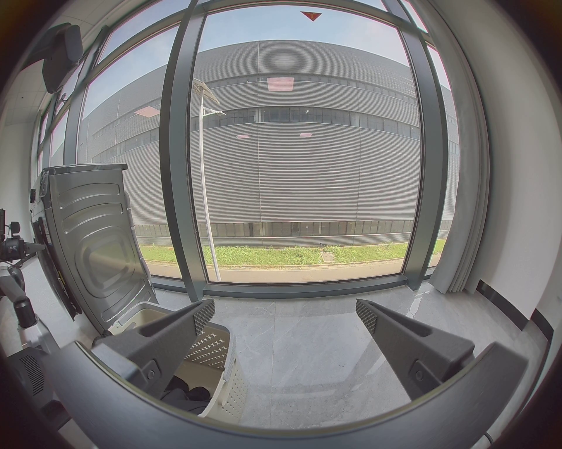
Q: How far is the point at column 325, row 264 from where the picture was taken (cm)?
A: Maybe 91.9 cm.
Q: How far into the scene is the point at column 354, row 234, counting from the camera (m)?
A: Roughly 0.862 m.
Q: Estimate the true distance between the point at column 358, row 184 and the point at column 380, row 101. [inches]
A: Around 21.2 in.
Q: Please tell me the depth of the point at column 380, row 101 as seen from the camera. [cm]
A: About 62.6 cm.
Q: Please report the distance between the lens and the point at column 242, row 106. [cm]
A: Roughly 64.4 cm.
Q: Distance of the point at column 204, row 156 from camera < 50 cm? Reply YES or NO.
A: NO
